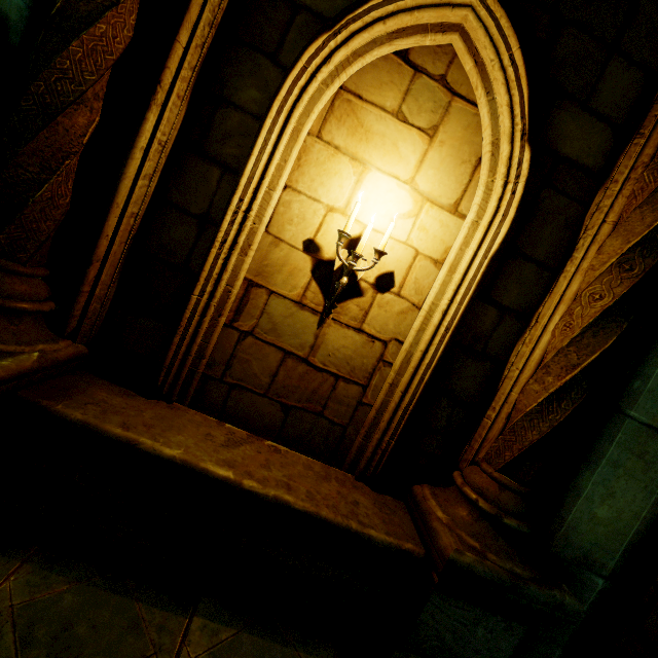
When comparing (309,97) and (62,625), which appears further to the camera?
(309,97)

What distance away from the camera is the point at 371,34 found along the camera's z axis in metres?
2.53

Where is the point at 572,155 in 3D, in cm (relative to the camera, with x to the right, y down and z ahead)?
(200, -143, 271)

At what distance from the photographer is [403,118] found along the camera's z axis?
2.79 m

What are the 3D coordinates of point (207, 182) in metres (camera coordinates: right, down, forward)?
(-0.96, -1.15, 2.59)

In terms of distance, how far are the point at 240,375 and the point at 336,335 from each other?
960 millimetres

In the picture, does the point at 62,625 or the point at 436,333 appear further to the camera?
the point at 436,333

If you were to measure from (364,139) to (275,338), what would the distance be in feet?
6.20

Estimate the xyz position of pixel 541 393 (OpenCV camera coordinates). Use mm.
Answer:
(1691, 512, 2621)

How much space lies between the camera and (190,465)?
7.33 feet

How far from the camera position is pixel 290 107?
2557 mm

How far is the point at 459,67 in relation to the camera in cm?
277

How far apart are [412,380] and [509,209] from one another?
5.39 feet

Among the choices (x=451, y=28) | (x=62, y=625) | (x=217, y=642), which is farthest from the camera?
(x=451, y=28)

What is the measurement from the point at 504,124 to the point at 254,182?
2.08m

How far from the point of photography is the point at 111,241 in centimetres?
252

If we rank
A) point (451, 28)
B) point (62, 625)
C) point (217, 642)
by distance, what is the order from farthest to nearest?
point (451, 28), point (217, 642), point (62, 625)

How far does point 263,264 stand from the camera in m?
2.90

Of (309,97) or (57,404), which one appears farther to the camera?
(309,97)

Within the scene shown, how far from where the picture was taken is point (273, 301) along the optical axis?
2.95 m

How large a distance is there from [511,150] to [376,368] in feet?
6.99

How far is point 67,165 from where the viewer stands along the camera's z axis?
224 cm

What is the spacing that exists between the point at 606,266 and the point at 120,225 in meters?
3.72
